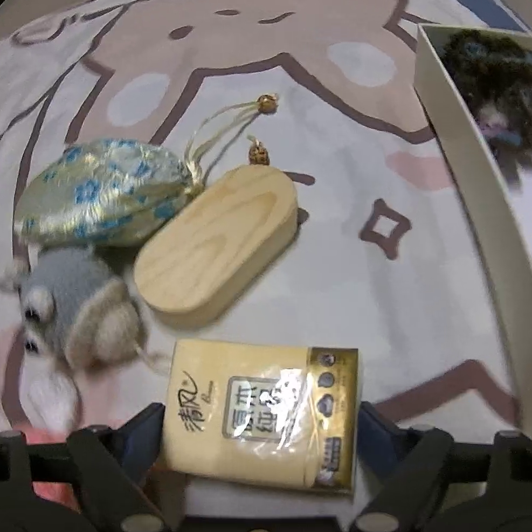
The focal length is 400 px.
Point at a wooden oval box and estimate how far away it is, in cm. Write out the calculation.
Position in the image: (217, 249)
Opposite edges: (186, 207), (254, 281)
Apparent span = √((254 - 186)² + (281 - 207)²) = 100 px
True span ≈ 4.9 cm
Distance = focal length × true span / apparent span = 400 × 4.9 / 100 = 19.6 cm
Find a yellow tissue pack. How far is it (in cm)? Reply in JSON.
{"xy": [263, 420], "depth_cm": 12.7}
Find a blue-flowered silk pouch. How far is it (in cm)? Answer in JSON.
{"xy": [103, 200], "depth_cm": 16.7}
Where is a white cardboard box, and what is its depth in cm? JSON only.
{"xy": [492, 216], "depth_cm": 15.2}
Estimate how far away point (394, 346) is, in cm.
16.7
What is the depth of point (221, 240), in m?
0.182
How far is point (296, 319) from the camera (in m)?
0.181
